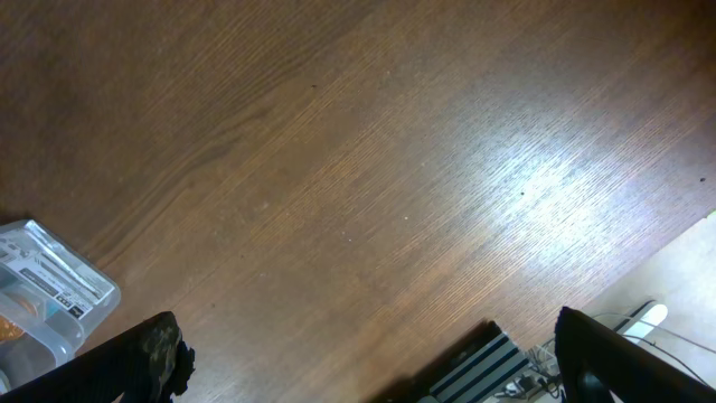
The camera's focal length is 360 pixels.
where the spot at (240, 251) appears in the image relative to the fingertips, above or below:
above
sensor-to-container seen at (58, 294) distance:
11.5 in
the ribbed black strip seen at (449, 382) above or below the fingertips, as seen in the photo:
below
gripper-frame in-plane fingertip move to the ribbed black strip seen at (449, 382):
right: 4.0 in, down: 10.8 in
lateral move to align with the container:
left: 9.5 in
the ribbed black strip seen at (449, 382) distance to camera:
15.5 in
